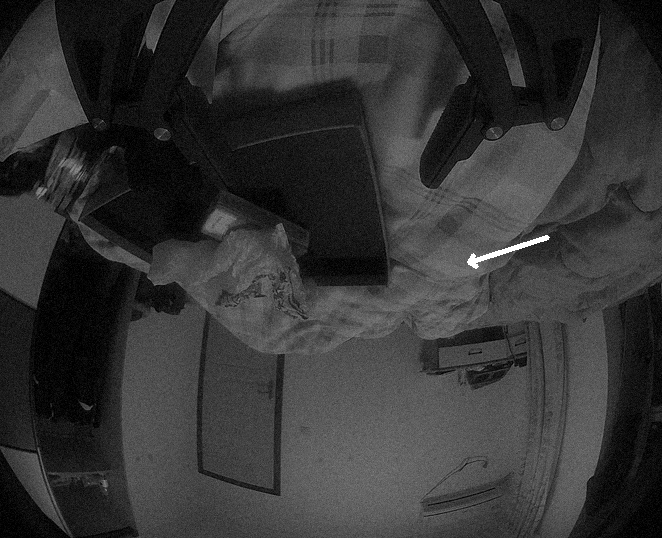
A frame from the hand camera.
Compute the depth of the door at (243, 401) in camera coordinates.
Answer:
~198.2 cm
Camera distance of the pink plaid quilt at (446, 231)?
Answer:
~16.3 cm
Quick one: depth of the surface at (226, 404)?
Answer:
~197.0 cm
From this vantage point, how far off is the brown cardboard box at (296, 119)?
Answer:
~11.0 cm
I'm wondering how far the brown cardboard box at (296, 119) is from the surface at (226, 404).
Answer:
~255.3 cm
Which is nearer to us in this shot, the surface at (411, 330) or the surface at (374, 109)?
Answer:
The surface at (374, 109)
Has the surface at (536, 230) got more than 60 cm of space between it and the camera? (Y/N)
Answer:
N
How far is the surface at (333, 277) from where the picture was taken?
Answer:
~31.4 cm
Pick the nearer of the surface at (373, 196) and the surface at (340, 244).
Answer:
The surface at (373, 196)
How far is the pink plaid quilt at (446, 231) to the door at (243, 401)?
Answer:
~242.3 cm
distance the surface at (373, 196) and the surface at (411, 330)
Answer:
~210.3 cm
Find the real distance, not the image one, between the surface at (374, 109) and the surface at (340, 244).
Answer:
~17.4 cm
